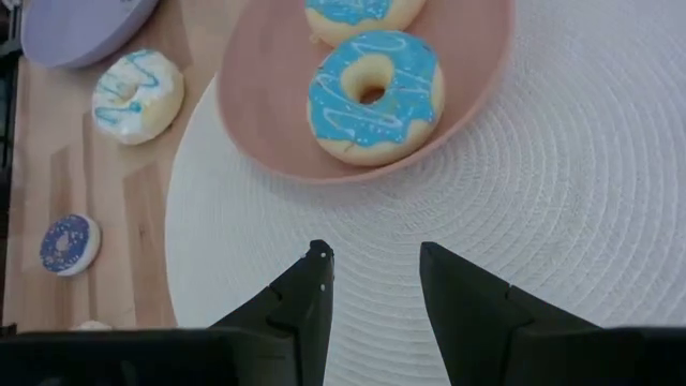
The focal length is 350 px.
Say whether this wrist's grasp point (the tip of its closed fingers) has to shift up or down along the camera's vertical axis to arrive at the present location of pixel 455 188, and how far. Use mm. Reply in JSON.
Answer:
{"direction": "up", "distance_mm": 23}

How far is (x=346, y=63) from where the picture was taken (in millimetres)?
203

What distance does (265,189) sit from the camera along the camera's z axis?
238 millimetres

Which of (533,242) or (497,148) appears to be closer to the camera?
(533,242)

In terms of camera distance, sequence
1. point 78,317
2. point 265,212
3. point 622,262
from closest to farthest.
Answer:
point 622,262 < point 265,212 < point 78,317

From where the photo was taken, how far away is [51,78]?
38.5cm

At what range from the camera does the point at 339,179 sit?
0.616ft

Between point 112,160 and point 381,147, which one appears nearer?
point 381,147

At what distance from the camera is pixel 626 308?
6.03 inches

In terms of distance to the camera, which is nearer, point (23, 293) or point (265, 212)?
point (265, 212)

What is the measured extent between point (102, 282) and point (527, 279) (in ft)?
0.96

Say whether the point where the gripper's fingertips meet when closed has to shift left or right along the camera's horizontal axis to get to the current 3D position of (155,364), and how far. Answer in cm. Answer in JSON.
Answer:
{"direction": "left", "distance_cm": 3.0}

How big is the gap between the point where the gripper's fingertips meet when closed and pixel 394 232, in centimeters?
9.1

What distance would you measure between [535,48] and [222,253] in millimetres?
233

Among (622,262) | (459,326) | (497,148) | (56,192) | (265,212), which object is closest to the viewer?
(459,326)

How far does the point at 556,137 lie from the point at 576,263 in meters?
0.07

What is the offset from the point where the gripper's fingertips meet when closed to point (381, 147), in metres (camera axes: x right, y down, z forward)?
(0.009, -0.044, 0.076)

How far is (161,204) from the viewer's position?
270 mm

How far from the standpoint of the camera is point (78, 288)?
272 mm

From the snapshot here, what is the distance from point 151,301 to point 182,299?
0.03 metres

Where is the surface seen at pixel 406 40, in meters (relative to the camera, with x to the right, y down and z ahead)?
(0.036, -0.087, 0.195)

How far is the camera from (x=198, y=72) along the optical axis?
302mm

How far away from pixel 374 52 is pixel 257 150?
93 mm

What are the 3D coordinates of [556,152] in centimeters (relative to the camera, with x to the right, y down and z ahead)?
(11.2, -2.3, 18.2)

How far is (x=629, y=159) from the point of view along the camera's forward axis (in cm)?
17.0

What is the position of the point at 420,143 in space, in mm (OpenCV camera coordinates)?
(41, -28, 187)

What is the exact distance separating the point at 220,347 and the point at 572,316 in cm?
5.9
